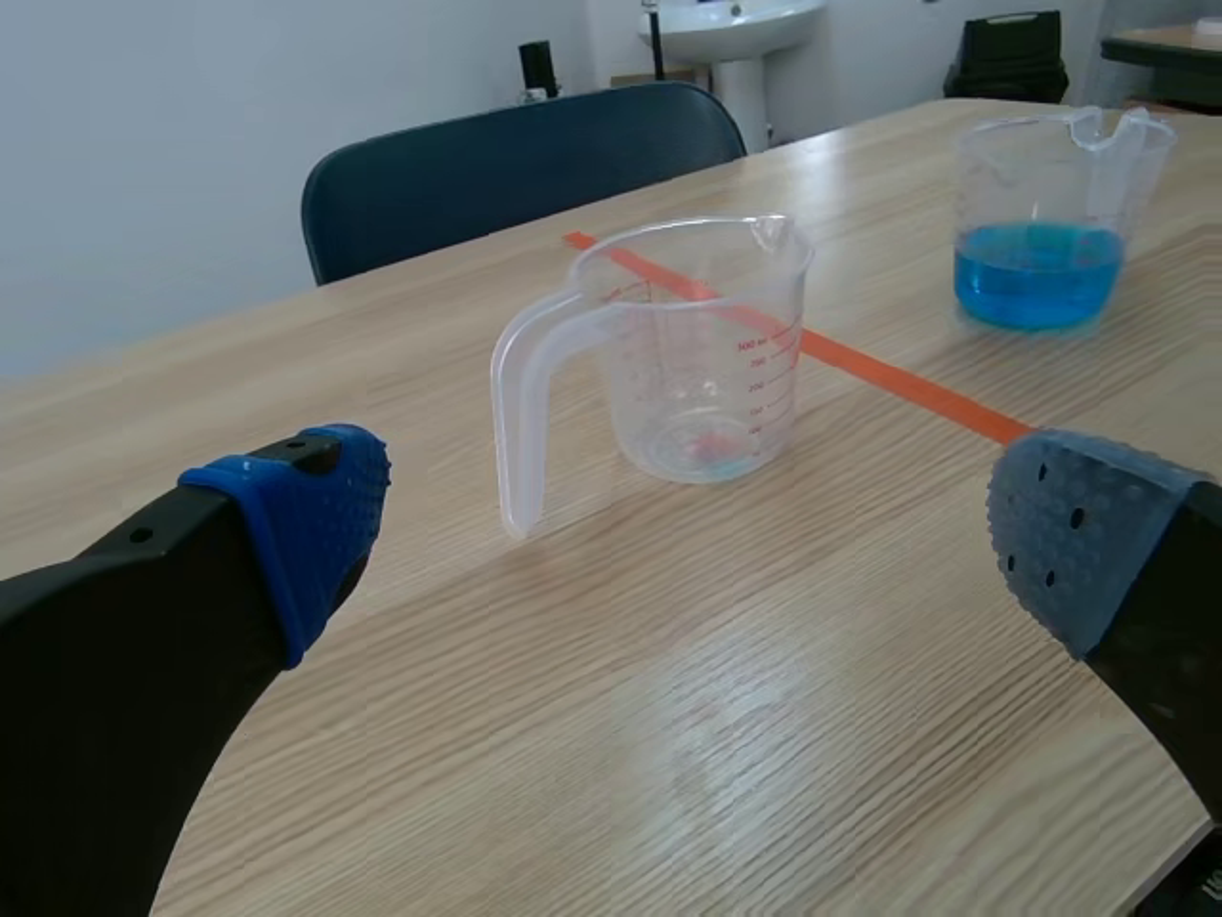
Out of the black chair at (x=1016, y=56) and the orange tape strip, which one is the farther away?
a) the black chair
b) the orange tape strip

a) the black chair

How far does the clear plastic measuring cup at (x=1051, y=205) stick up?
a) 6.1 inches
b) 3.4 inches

b) 3.4 inches

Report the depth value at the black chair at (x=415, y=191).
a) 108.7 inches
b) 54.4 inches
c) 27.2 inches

c) 27.2 inches

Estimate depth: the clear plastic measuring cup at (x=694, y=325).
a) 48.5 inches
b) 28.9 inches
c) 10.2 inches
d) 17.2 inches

c) 10.2 inches

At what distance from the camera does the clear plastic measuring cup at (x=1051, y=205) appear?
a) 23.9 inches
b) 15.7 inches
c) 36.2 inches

b) 15.7 inches

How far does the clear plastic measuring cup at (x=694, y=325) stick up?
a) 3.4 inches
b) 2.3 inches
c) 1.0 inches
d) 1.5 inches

a) 3.4 inches

